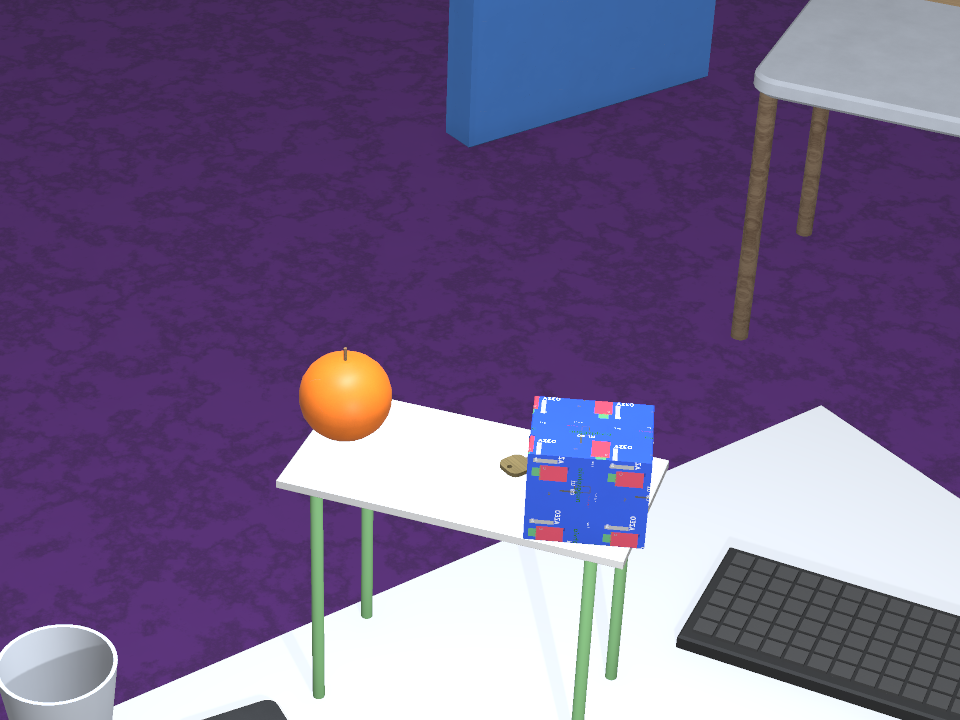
(1) More than 1.2 meters between the camera and the point at (953, 534)? Format: JSON
Solution: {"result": true}
(2) For this image, determine the depth of the key near (514, 465). Report lengths in m. Format: JSON
Solution: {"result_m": 1.46}
(3) Say the depth of the point at (563, 493). Report lengths in m. Format: JSON
Solution: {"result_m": 1.37}
